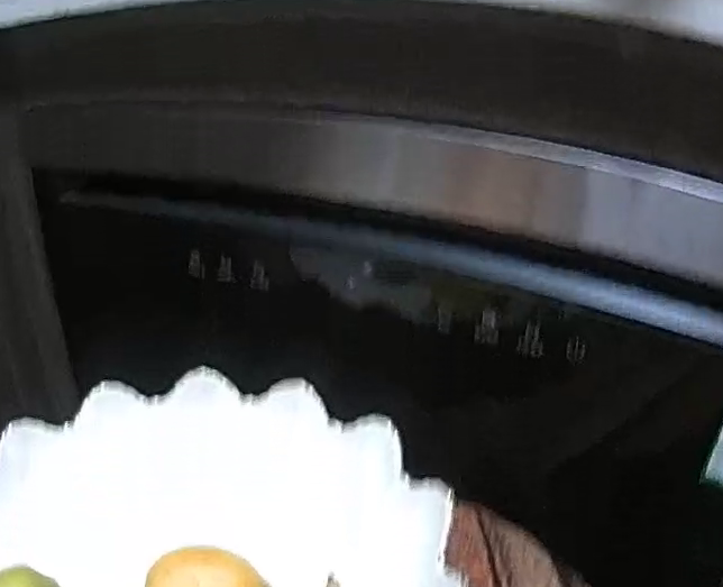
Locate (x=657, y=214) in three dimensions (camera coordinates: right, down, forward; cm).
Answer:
(15.5, -4.8, 34.3)

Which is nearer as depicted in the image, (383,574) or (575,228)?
(383,574)

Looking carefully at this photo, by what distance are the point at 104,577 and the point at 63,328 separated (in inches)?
12.64

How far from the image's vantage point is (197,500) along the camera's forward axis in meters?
0.389

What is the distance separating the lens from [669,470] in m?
0.396

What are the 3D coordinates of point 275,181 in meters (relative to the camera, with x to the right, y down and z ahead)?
(-0.054, -0.073, 0.442)

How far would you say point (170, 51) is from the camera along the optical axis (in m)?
0.435

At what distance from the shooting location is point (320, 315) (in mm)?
473

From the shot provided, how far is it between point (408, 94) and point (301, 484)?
0.758 feet

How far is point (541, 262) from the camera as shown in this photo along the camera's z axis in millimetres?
393

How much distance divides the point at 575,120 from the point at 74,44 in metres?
0.352

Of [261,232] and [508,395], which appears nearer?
[508,395]

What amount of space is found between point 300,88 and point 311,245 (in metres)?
0.104

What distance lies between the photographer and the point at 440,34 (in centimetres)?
35.8

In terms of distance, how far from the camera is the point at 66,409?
2.151 ft

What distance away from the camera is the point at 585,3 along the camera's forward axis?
0.964 feet

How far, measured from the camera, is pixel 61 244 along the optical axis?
0.558 m

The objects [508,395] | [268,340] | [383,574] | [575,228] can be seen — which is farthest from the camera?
[268,340]

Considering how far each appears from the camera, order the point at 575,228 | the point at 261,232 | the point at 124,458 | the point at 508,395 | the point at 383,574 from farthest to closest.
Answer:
the point at 261,232 > the point at 508,395 > the point at 124,458 > the point at 575,228 > the point at 383,574

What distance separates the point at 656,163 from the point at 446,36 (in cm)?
12.7

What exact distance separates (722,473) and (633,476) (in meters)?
0.060

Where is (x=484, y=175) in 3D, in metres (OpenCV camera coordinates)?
(0.068, -0.067, 0.380)

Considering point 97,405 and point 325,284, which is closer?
point 97,405
